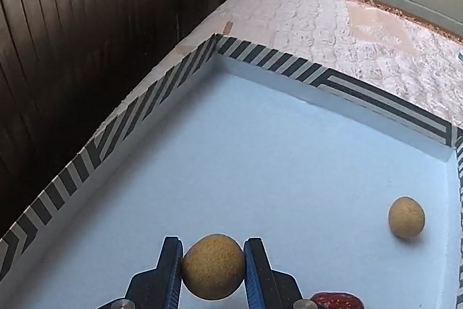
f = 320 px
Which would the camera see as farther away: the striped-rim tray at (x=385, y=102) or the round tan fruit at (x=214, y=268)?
The striped-rim tray.
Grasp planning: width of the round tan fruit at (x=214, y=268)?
2.5 cm.
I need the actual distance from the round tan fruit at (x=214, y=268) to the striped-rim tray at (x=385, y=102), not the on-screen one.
19.0 cm.
